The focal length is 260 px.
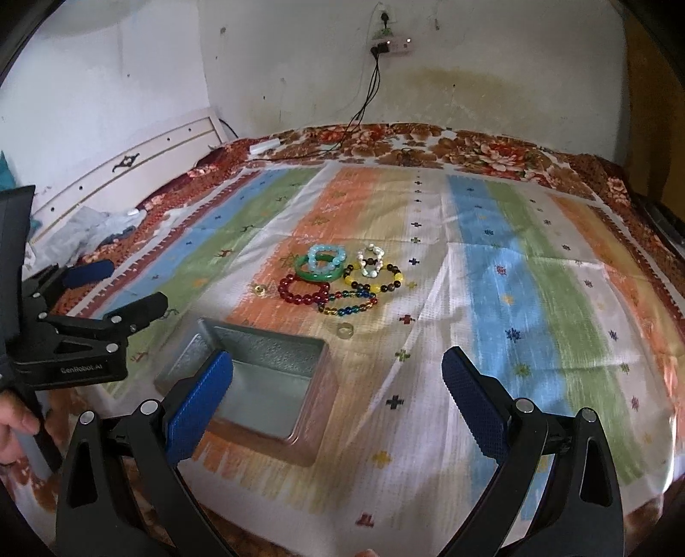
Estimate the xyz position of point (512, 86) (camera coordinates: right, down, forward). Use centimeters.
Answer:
(68.1, -77.3, 65.9)

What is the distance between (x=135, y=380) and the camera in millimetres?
242

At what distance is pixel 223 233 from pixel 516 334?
21.75 inches

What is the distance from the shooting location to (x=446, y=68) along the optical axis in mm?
721

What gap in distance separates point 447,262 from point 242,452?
0.36m

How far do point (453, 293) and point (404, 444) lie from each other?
21.2cm

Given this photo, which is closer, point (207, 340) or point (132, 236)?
point (207, 340)

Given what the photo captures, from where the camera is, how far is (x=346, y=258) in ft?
1.36

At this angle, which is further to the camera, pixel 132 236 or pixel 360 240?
pixel 132 236

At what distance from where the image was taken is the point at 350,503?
0.15 metres

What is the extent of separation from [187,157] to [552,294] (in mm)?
1397

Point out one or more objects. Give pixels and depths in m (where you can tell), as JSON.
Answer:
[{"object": "open metal tin", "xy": [261, 399], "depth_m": 0.235}, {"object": "gold ring", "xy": [260, 289]}, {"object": "clear ring", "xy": [345, 331]}]

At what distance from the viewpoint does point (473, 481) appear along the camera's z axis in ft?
0.48

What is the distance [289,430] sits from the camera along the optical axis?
20.8 centimetres

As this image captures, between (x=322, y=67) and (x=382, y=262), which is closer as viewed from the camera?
(x=382, y=262)

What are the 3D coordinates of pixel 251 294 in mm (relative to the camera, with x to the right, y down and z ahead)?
(-129, 21, 363)

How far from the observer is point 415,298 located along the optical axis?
0.33 metres

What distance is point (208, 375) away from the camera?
86 mm
